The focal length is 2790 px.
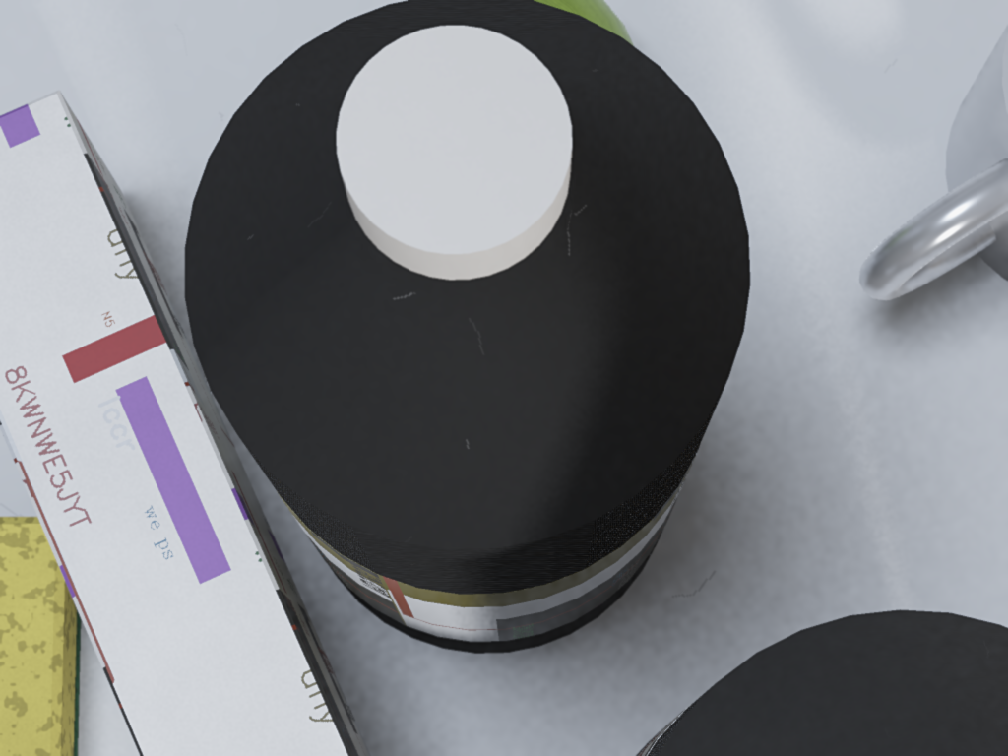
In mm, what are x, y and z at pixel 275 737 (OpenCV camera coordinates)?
(-46, 72, 559)

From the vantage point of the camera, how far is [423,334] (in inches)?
15.11

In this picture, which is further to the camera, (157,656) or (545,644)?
(545,644)

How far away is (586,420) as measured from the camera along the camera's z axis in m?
0.406

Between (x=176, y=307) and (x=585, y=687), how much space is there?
0.133 meters

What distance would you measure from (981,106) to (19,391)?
8.68 inches

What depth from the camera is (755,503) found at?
659 mm

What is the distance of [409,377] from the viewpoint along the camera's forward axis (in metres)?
0.392

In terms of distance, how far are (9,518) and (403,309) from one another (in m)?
0.274

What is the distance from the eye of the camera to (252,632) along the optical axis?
0.562 m

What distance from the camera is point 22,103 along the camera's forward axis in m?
0.677

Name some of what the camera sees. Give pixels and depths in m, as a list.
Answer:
- bottle (471, 308): 0.378 m

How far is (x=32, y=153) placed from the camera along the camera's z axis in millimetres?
579

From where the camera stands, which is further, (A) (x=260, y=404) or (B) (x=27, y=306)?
(B) (x=27, y=306)

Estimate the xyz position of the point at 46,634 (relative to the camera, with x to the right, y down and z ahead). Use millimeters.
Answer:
(-103, 58, 628)

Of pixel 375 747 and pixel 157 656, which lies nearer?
pixel 157 656

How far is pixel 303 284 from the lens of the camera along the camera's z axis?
394 millimetres

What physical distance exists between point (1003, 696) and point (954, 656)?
13 millimetres
